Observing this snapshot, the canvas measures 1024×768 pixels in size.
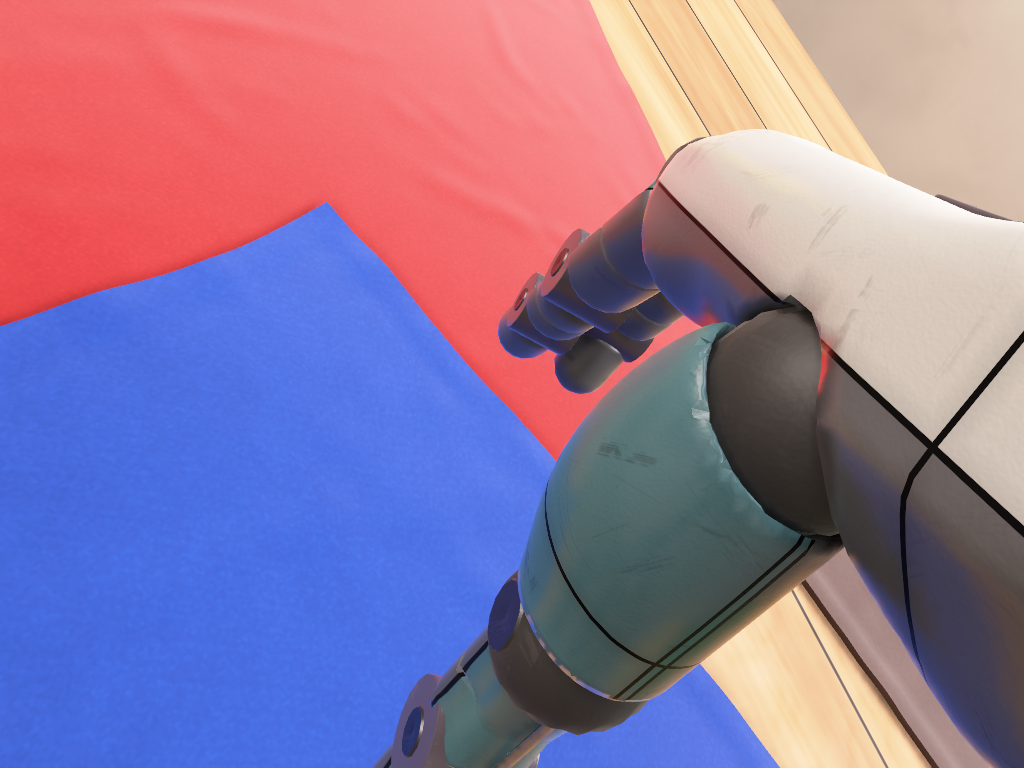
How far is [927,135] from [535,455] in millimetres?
1996

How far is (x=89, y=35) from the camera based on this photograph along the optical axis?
0.388 m

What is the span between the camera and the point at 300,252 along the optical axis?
1.275 ft

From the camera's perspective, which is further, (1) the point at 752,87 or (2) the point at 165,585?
(1) the point at 752,87

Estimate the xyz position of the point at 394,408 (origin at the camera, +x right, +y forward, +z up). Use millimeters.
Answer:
(-58, 375, -12)

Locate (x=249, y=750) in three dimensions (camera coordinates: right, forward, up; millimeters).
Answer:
(-95, 278, -133)

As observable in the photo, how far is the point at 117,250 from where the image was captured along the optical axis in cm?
34.3

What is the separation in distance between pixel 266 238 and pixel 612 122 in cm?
33.0

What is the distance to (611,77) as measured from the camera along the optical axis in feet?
2.085

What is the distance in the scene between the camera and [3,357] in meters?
0.294

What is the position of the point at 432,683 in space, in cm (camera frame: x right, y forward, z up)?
(-1.6, 15.4, -6.0)

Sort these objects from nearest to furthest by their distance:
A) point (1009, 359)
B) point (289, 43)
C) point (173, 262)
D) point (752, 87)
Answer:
1. point (1009, 359)
2. point (173, 262)
3. point (289, 43)
4. point (752, 87)

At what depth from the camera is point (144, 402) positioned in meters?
0.315

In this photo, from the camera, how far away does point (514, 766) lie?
0.144m

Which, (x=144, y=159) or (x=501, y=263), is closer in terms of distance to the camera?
(x=144, y=159)

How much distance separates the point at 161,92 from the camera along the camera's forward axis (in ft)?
1.296

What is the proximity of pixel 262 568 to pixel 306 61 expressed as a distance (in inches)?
12.17

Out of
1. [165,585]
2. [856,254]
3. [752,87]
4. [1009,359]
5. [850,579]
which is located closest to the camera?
[1009,359]

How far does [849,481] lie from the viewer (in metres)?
0.082

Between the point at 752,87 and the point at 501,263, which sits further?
the point at 752,87

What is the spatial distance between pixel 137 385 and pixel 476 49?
0.365 meters

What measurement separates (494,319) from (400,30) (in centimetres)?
22.7

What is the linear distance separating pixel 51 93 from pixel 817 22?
2229 millimetres
